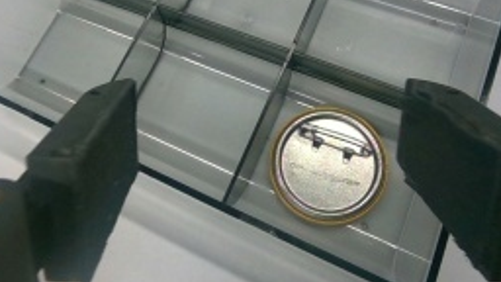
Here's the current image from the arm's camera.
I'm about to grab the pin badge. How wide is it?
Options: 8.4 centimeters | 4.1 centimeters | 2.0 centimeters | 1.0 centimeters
4.1 centimeters
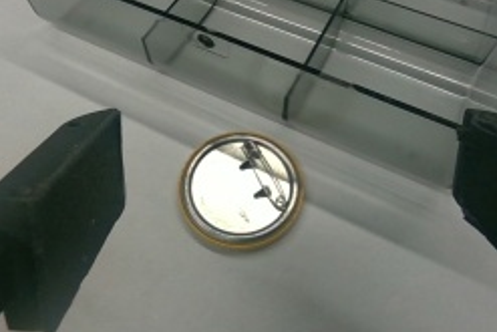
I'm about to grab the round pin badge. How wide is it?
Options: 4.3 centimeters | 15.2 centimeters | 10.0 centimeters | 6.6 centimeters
4.3 centimeters
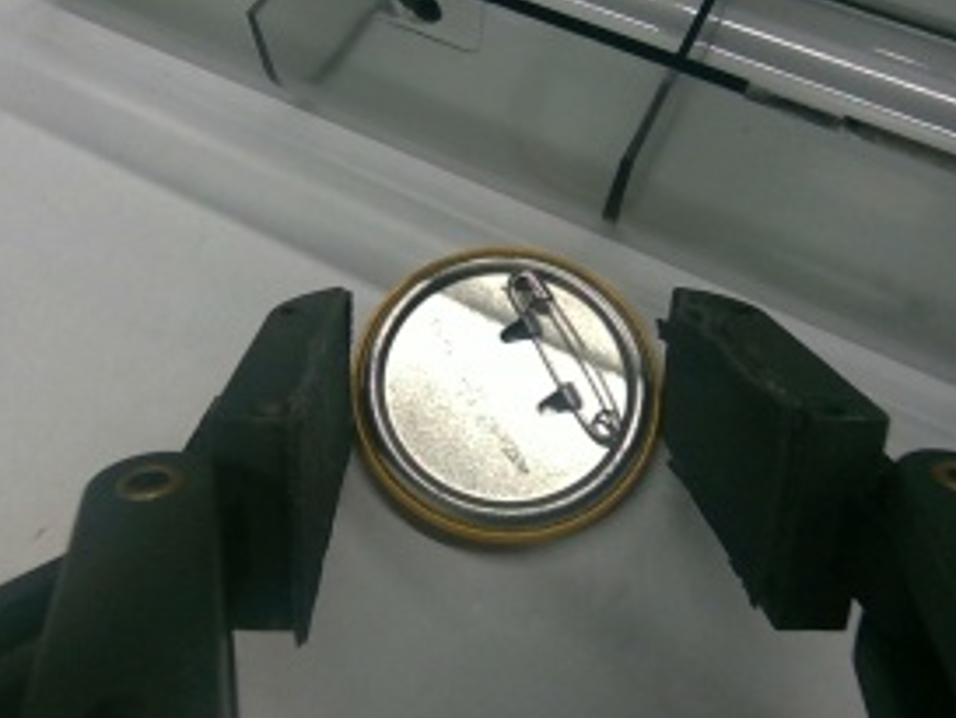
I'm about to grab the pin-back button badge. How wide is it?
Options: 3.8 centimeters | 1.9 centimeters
3.8 centimeters
